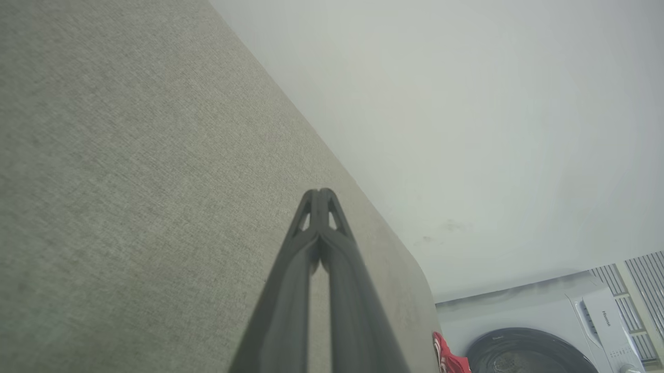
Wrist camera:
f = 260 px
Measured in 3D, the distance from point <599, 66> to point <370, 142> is 543 mm.
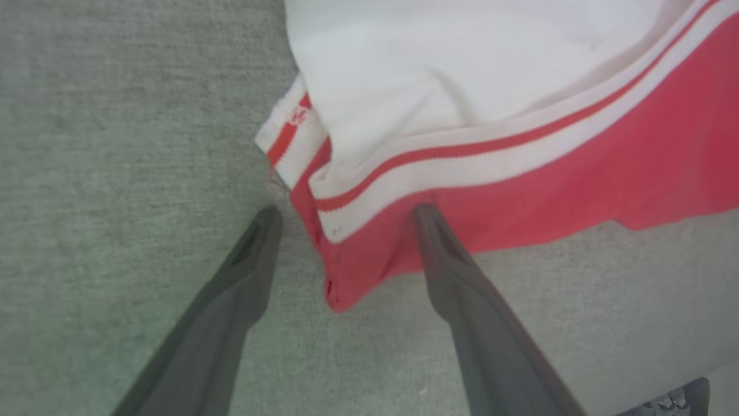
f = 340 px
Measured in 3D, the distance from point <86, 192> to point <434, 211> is 92 mm.
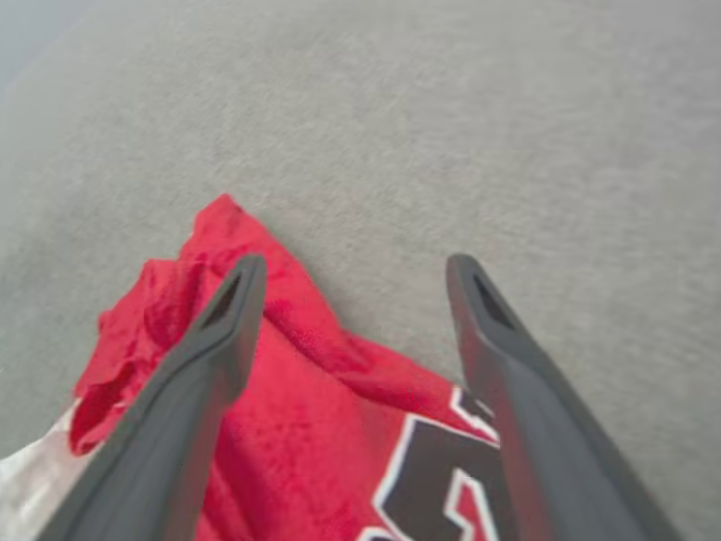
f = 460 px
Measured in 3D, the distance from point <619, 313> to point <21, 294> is 328 mm.
